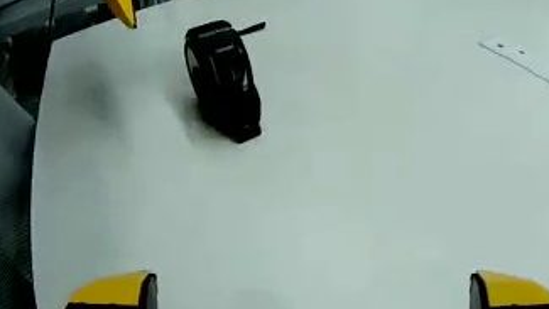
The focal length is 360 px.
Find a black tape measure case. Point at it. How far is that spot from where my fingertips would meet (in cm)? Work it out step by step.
Where the fingertips would meet: at (327, 274), depth ≈ 12.5 cm
Black tape measure case: at (218, 63), depth ≈ 28.5 cm
Forward = object depth - fingertip depth = 28.5 - 12.5 = 16.0 cm
Right of the fingertips ≈ -8.5 cm
Down from the fingertips ≈ -10.1 cm
Total distance = √(forward² + right² + down²) = √(16.0² + (-8.5)² + (-10.1)²) = 20.7 cm
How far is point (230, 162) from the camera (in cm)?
28.5
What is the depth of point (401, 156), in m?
0.293
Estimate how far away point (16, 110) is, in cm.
30.8
